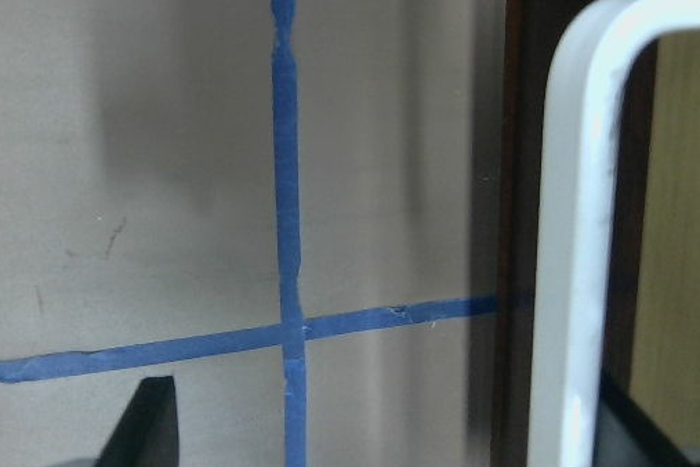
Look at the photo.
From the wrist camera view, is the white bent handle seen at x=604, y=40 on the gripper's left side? no
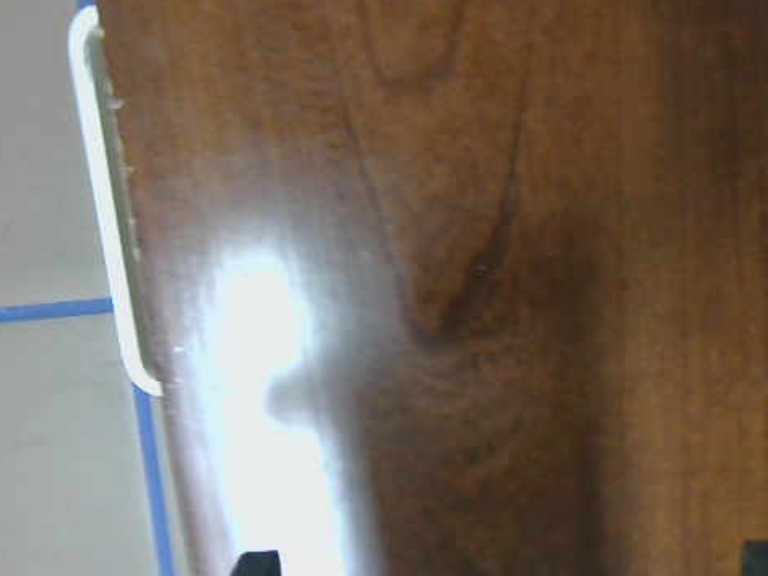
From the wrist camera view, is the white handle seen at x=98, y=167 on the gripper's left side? yes
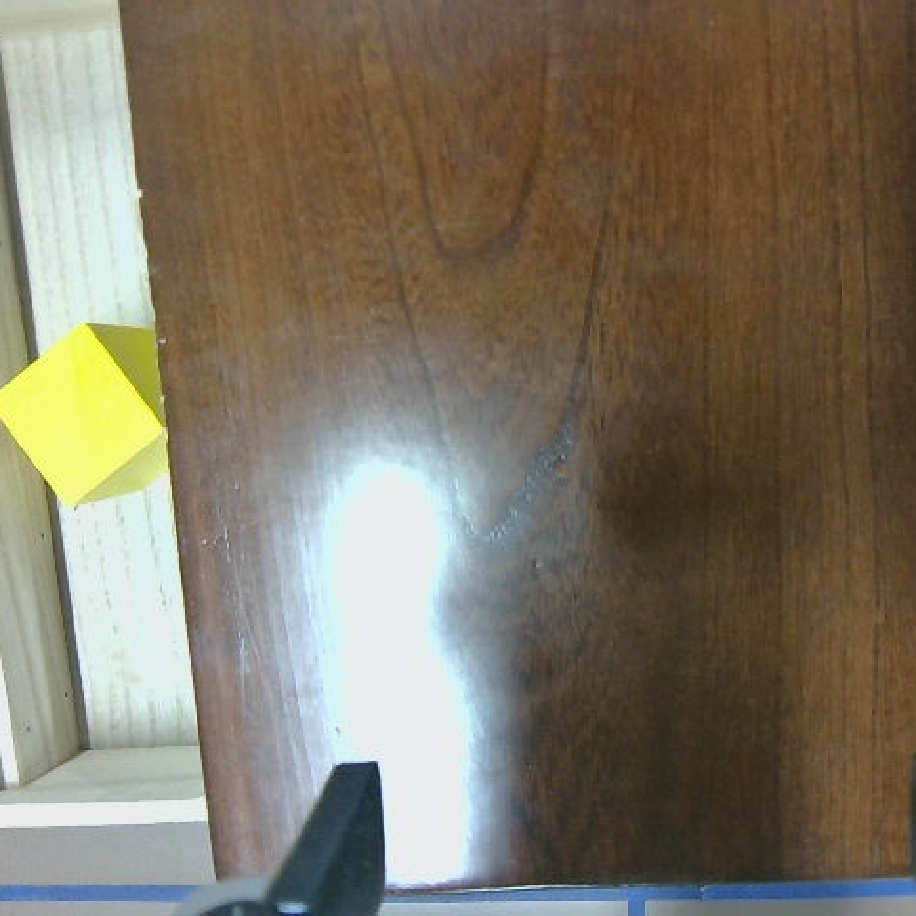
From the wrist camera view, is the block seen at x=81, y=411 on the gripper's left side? yes
